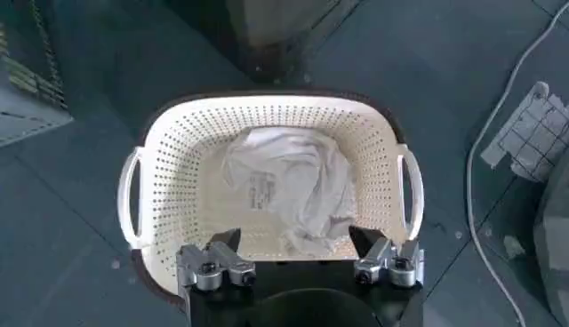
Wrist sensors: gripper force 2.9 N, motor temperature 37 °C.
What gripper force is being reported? The gripper force is 2.9 N.
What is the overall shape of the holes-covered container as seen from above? A rounded rectangle
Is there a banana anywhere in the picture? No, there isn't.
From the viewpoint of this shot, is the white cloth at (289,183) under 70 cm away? yes
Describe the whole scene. A cream-coloured plastic basket with many small holes and a handle at each end sits on a dark floor, with a crumpled white cloth inside it. Parts of a gripper show at the bottom edge. A pale cable runs along the floor on the right, near a white object with a grid of dark lines.
